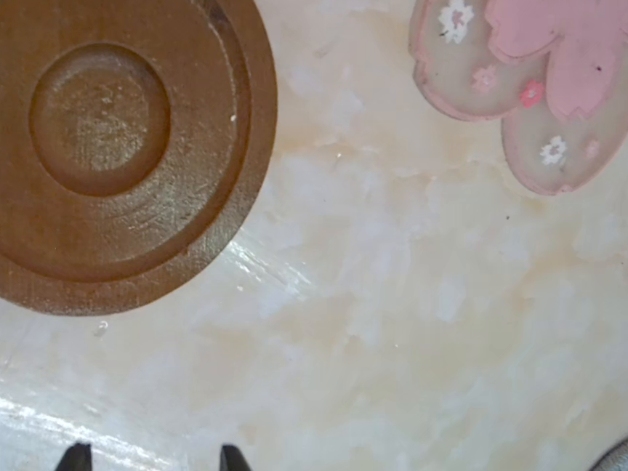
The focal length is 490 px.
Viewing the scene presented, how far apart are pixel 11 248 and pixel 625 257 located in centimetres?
27.7

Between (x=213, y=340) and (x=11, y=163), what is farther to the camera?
(x=213, y=340)

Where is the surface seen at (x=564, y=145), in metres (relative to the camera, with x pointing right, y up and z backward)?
(0.095, 0.036, -0.239)

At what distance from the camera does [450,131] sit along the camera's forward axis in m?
0.21

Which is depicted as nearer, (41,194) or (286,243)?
(41,194)

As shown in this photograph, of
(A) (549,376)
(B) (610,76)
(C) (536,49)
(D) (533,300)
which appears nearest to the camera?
(C) (536,49)

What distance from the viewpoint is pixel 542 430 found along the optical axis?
303 mm

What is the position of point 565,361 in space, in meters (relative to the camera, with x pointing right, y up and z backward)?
(0.113, -0.055, -0.293)

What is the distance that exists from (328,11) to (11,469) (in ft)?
0.59

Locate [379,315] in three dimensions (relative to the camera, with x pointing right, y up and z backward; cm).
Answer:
(2.3, -2.9, -21.9)

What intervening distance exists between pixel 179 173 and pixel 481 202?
0.13 metres

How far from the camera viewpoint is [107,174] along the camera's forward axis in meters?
0.13

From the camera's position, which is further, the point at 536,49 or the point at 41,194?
the point at 536,49

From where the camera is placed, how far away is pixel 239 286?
179mm

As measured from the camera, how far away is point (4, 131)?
11.2cm

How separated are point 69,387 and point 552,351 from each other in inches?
8.96

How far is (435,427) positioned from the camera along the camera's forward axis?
260 mm

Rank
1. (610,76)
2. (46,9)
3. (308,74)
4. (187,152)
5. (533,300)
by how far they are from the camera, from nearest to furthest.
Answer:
1. (46,9)
2. (187,152)
3. (308,74)
4. (610,76)
5. (533,300)

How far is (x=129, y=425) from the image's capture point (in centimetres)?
17.3

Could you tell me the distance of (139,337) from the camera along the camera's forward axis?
16.4 centimetres

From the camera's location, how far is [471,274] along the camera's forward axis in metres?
0.24

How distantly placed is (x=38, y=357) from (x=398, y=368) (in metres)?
0.15

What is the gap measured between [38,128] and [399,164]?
0.13 m
